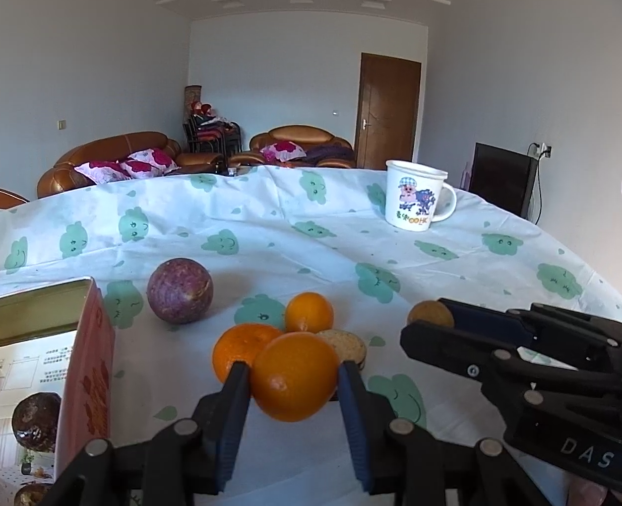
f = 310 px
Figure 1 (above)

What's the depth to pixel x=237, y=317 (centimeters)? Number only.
22.8

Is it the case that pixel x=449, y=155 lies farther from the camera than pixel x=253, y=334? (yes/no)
Yes.

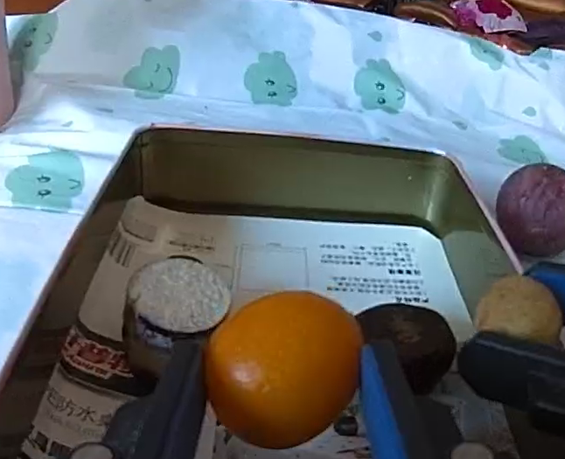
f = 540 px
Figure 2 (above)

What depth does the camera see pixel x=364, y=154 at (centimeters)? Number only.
24.9

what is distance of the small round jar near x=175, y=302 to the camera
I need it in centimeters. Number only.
16.2

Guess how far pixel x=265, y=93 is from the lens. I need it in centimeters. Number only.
42.2

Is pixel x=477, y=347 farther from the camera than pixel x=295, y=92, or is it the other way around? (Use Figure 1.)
pixel x=295, y=92

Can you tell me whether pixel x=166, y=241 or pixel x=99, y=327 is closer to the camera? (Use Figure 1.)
pixel x=99, y=327

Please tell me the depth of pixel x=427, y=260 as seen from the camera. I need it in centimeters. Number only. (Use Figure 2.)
24.5

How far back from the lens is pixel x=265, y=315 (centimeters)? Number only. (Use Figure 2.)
11.8

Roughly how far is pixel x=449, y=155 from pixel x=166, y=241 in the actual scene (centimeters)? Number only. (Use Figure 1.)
350.1

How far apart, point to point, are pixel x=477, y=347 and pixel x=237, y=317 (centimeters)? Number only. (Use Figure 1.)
17.5

